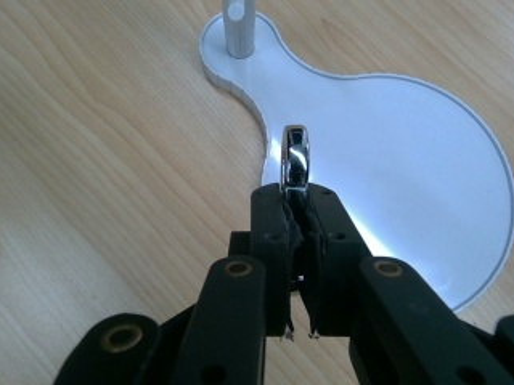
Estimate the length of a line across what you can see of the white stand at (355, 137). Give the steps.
True size ≈ 25.0 cm
Opposite edges: (202, 37), (511, 240)
Apparent size = √((511 − 202)² + (240 − 37)²) = 370 px
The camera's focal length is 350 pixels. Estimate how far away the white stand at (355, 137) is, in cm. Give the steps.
Depth = focal length × true size ÷ apparent size = 350 × 25.0 ÷ 370 = 23.6 cm
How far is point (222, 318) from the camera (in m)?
0.06
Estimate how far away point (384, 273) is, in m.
0.07
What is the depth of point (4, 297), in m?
0.23
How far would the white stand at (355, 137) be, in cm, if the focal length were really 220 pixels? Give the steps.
Depth = focal length × true size ÷ apparent size = 220 × 25.0 ÷ 370 = 14.9 cm
